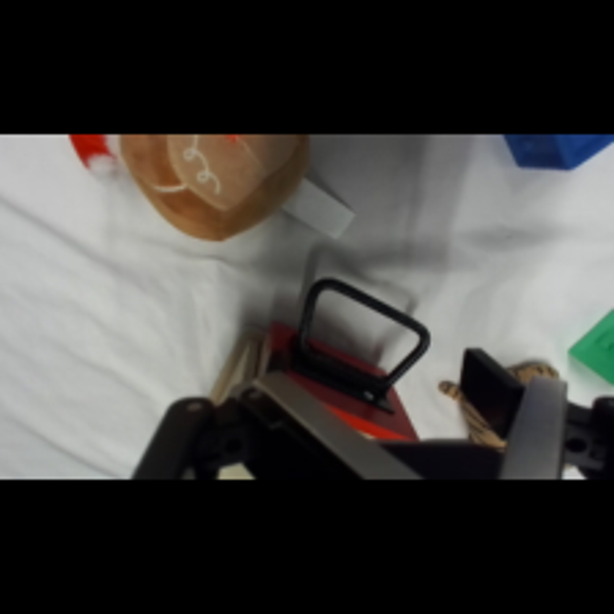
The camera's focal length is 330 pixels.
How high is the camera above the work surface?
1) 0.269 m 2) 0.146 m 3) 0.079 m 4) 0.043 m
1) 0.269 m
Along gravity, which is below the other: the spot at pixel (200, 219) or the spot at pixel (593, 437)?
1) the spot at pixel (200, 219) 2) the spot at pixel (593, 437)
1) the spot at pixel (200, 219)
